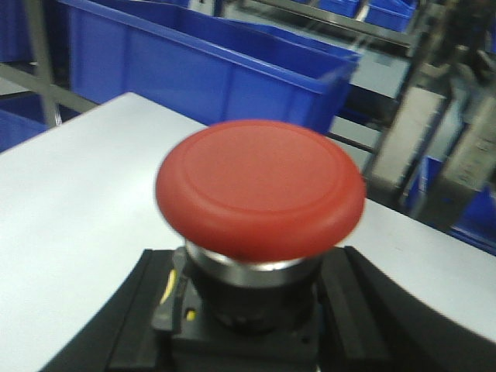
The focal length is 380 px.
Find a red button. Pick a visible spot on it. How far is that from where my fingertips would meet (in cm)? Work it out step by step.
Where the fingertips would meet: pixel (246, 268), depth ≈ 12.0 cm
Red button: pixel (253, 190), depth ≈ 7.7 cm
Ahead = object depth − fingertip depth = 7.7 − 12.0 = -4.3 cm
Right of the fingertips ≈ 0.2 cm
Down from the fingertips ≈ -2.7 cm
Total distance = √(ahead² + right² + down²) = √((-4.3)² + 0.2² + (-2.7)²) = 5.1 cm
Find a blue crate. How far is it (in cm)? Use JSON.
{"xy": [215, 70], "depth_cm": 57.4}
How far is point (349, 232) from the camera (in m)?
0.076
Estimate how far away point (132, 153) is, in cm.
51.1
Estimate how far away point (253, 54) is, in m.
0.875
